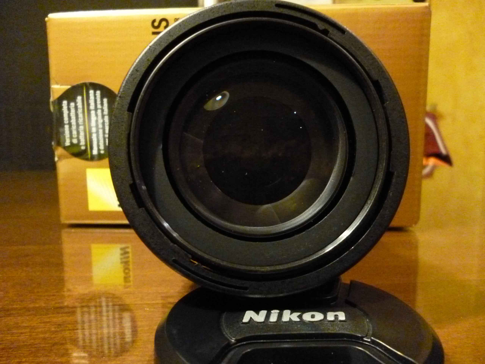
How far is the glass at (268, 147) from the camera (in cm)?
11.8
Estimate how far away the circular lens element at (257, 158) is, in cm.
11.8
